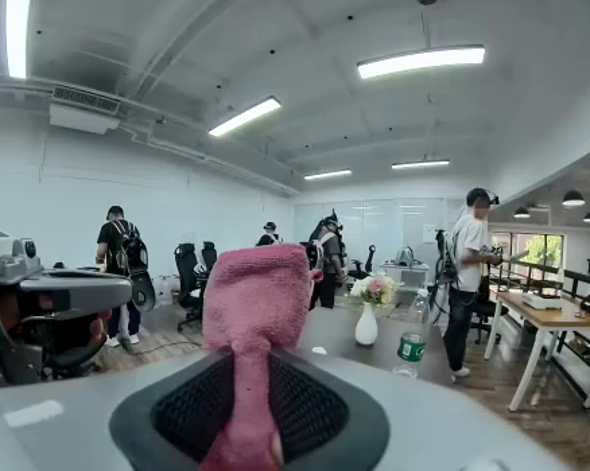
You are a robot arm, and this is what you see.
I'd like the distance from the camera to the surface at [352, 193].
Approximately 5653 mm
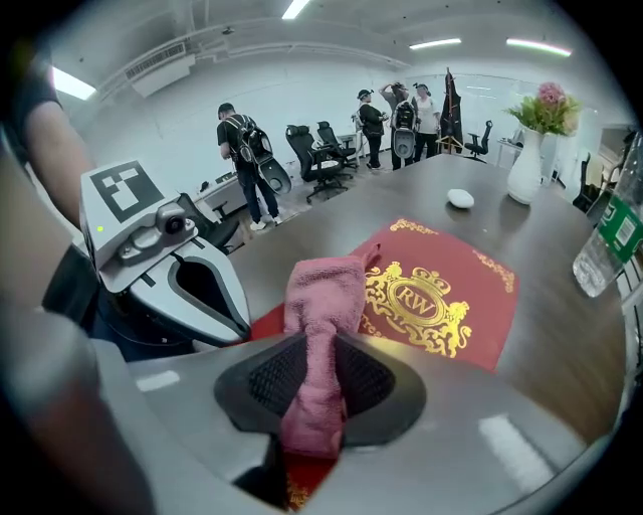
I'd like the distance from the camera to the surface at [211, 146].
Approximately 1948 mm
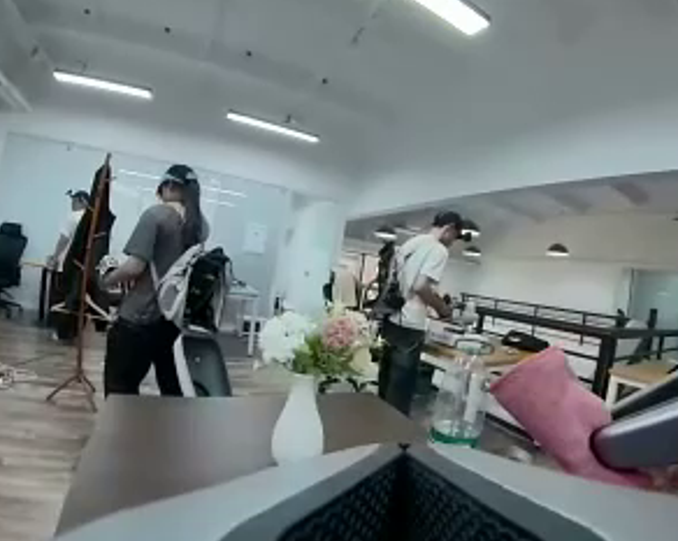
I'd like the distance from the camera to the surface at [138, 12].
Approximately 3154 mm
